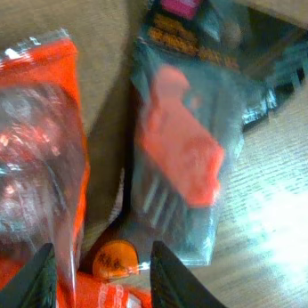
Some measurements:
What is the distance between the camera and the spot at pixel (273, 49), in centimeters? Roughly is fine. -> 14cm
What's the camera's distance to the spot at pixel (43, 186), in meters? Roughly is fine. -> 0.11m
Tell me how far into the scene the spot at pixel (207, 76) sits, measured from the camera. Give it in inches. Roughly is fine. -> 5in
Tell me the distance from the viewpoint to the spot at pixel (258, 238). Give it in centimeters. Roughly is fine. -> 17cm
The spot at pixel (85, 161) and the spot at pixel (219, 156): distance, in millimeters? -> 56mm
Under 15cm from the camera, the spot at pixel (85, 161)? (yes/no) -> yes
